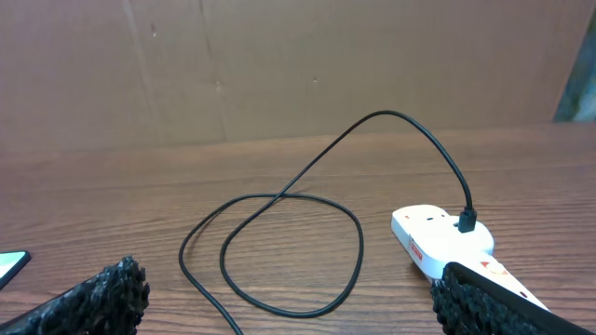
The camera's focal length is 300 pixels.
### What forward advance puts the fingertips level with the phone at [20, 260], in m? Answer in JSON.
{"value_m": 0.206}

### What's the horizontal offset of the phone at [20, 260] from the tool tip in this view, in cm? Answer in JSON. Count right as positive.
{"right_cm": -33.2}

